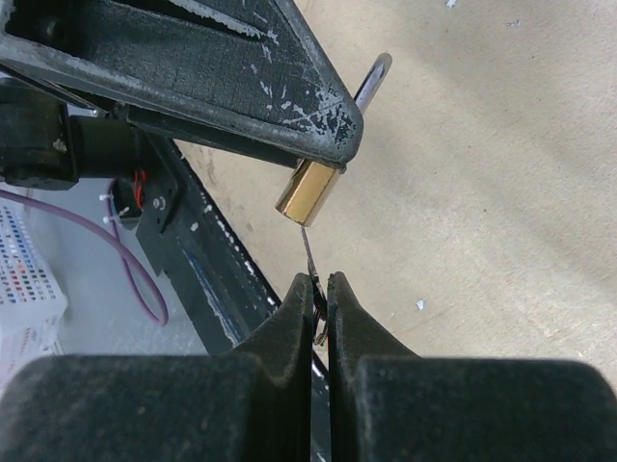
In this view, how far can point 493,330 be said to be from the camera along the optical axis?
0.213m

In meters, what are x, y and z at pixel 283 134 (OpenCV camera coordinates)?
(-0.006, -0.024, 0.104)

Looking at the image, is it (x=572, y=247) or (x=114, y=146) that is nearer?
(x=572, y=247)

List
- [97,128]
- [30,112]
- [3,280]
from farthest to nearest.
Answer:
[3,280]
[97,128]
[30,112]

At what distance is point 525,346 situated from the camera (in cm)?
20.2

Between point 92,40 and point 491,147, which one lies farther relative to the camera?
point 491,147

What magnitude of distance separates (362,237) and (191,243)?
0.205 metres

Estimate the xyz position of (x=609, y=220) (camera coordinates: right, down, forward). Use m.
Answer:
(0.130, -0.004, 0.173)

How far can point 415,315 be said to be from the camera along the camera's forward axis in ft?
0.807

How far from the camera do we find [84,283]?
629mm

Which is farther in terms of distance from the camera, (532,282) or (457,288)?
(457,288)

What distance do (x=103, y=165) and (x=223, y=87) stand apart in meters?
0.370

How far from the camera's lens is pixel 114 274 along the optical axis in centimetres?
54.8

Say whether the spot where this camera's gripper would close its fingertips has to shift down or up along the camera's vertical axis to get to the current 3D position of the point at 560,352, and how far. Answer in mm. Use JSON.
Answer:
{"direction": "down", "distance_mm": 40}

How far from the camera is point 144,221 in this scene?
46.7 cm

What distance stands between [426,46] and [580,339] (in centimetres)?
16.7

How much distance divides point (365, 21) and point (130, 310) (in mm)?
432

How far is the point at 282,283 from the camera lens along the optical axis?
32.8 centimetres

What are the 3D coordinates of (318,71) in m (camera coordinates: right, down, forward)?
(0.003, -0.040, 0.104)

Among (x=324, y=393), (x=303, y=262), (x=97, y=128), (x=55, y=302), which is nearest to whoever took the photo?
(x=324, y=393)

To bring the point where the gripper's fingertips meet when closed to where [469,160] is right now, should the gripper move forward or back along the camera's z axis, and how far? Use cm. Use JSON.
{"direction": "forward", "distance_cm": 6.5}

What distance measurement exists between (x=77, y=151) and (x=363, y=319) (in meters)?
0.389

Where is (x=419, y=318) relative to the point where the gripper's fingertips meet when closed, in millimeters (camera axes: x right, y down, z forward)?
(61, 34, 95)

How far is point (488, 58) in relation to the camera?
8.01 inches

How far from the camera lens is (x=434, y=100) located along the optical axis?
22.5 centimetres

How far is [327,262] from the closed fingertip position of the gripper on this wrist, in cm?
14.4

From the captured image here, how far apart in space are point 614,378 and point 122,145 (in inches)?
17.18
